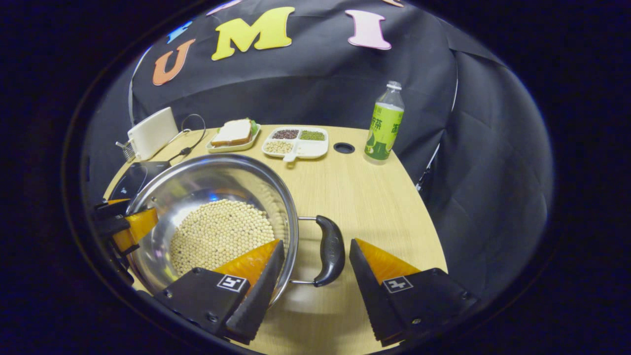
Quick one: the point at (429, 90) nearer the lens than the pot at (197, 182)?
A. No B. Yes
A
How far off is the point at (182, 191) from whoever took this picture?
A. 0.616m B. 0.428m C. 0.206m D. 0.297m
C
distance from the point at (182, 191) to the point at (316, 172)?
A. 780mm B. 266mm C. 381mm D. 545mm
B
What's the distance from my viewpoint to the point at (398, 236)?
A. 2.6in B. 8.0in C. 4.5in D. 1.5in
B
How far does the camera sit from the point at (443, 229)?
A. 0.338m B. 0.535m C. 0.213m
B
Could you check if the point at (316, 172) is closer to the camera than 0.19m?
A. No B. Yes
A
